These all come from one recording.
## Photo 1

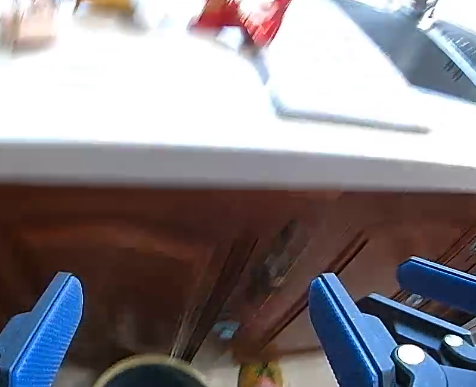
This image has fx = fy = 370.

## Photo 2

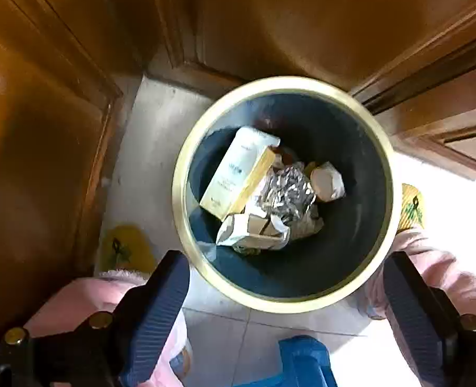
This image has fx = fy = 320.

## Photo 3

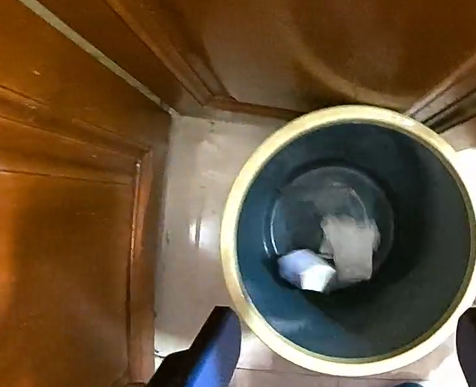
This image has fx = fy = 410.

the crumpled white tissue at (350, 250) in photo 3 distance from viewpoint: 54.0 cm
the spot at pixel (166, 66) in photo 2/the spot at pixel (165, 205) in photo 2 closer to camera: the spot at pixel (166, 66) in photo 2
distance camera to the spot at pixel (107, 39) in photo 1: 28.0 cm
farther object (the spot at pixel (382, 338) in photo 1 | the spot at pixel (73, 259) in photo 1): the spot at pixel (73, 259) in photo 1
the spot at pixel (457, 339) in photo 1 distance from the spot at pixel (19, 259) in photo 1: 36.6 cm
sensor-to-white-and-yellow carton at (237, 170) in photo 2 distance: 42.4 cm
